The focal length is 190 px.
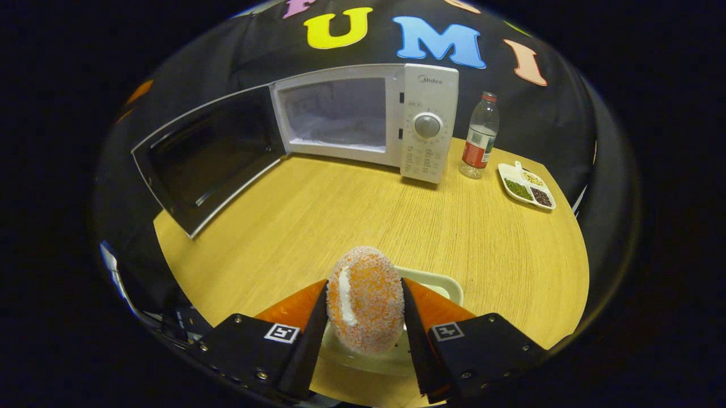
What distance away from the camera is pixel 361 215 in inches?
11.02

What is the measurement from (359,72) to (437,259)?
0.35 meters

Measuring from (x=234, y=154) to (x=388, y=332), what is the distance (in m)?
0.42

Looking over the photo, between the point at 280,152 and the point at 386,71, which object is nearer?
the point at 386,71

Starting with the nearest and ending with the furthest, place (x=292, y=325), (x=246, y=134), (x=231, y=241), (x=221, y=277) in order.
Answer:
(x=292, y=325), (x=221, y=277), (x=231, y=241), (x=246, y=134)

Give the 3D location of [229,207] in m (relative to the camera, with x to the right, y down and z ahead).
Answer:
(-0.283, -0.002, 0.310)

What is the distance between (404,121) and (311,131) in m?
0.25

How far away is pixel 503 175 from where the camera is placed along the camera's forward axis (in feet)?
1.10

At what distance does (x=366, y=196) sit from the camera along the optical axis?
1.029 feet

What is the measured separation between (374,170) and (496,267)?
1.008 ft

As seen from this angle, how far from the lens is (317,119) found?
367 millimetres

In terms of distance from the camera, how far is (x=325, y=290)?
124mm

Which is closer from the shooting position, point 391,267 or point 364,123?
point 391,267

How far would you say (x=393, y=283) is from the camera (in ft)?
0.39

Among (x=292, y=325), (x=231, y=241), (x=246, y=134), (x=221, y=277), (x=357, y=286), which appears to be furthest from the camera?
(x=246, y=134)

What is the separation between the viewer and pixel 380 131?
0.37 meters

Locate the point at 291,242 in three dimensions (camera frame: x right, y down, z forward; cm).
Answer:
(-10.5, 5.6, 24.5)

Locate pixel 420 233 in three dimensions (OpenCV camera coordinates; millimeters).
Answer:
(80, 41, 249)

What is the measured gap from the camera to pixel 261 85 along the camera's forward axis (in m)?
0.27

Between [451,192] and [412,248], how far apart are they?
16.2 centimetres

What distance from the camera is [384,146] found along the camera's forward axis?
14.23 inches

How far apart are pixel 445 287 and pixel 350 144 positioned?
1.152ft

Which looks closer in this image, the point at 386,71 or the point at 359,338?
the point at 359,338
